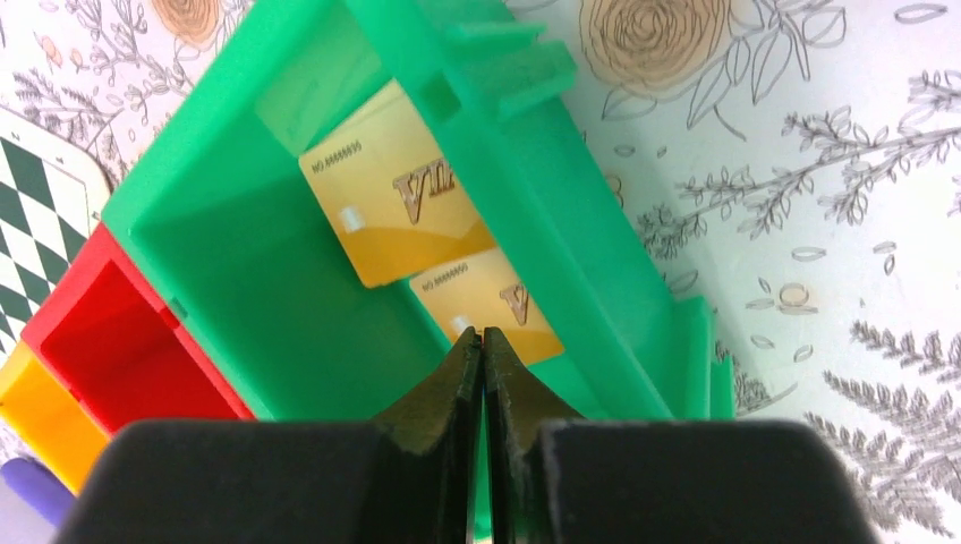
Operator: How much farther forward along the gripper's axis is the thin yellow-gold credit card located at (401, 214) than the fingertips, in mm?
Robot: The approach-axis offset between the TCP and the thin yellow-gold credit card located at (401, 214) is 42 millimetres.
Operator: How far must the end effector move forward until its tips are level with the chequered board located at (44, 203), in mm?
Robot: In the gripper's forward direction, the gap from the tips to the chequered board located at (44, 203) measures 151 millimetres.
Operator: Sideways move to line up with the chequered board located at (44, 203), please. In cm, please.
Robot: The TCP must translate sideways to align with the chequered board located at (44, 203), by 27.9 centimetres left.
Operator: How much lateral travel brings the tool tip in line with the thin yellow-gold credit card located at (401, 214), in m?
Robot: The left-right offset of the thin yellow-gold credit card located at (401, 214) with respect to the end effector is 0.028 metres left.
